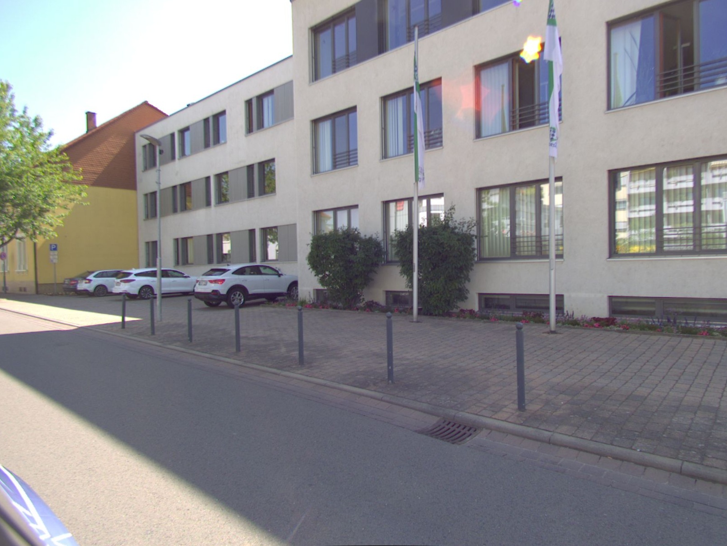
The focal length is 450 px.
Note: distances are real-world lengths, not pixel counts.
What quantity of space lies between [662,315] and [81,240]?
33.0 meters

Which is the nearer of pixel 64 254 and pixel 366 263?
pixel 366 263

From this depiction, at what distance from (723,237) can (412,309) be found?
7195mm

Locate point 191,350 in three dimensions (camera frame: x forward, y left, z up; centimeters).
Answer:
(879, 326, -143)

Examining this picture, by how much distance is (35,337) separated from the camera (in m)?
11.2

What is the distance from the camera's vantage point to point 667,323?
872 centimetres

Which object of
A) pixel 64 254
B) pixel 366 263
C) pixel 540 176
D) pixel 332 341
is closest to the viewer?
pixel 332 341

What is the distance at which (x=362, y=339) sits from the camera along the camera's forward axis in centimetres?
920

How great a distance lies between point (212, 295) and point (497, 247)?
9725 mm

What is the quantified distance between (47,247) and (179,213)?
852 cm

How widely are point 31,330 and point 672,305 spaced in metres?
16.2

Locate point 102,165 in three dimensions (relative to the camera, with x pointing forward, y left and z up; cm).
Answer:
(3167, 1770, 710)

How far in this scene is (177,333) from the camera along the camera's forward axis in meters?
11.0

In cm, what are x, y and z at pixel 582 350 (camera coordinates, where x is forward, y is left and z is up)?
(723, -358, -122)

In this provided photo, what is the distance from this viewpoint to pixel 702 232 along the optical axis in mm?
8988

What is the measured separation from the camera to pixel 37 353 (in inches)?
349

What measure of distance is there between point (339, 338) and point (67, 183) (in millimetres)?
28726

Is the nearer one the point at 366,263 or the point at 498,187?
the point at 498,187

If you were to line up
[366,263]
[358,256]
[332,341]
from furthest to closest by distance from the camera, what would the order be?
[358,256] > [366,263] > [332,341]

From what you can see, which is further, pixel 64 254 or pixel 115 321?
pixel 64 254

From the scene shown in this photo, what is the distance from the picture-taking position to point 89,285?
2534 centimetres

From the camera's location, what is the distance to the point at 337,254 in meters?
13.2

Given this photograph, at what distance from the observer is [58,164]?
27.2 meters
